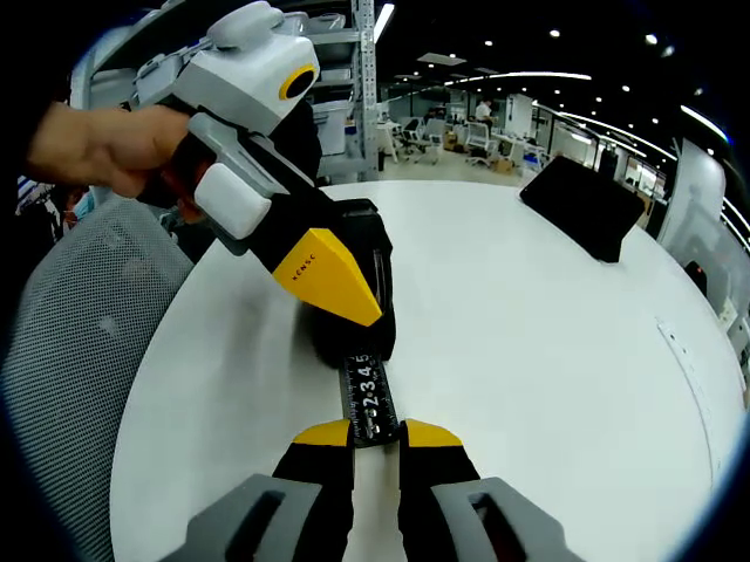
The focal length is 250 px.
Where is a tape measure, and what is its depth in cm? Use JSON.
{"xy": [368, 403], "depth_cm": 11.6}
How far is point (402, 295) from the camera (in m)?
0.21
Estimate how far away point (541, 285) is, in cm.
21.9
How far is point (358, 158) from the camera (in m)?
0.86
